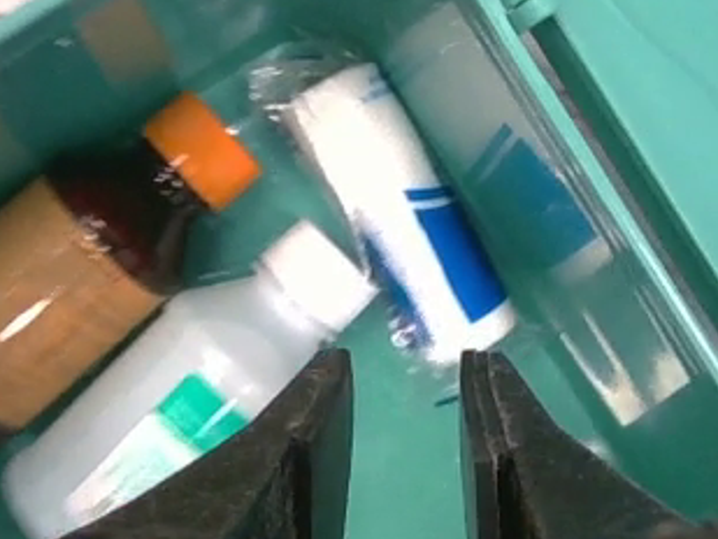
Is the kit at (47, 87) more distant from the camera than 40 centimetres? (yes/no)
no
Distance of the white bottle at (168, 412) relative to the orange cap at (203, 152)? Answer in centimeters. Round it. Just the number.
6
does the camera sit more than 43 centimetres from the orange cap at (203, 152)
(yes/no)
no
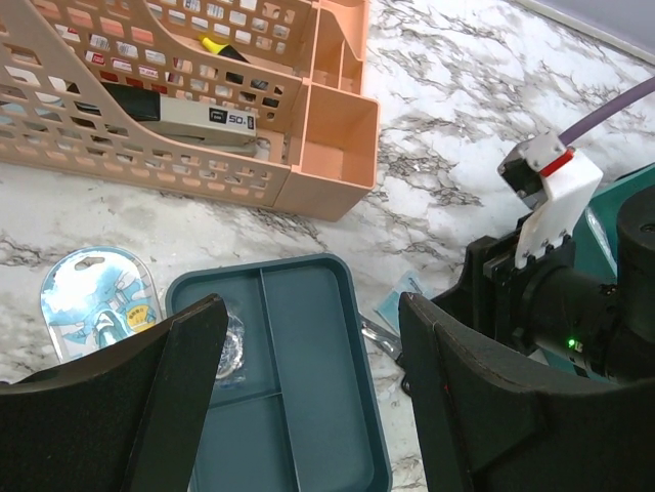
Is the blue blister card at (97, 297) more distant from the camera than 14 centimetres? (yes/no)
yes
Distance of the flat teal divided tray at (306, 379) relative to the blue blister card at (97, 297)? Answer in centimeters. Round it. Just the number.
19
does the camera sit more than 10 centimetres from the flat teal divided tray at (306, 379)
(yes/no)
yes
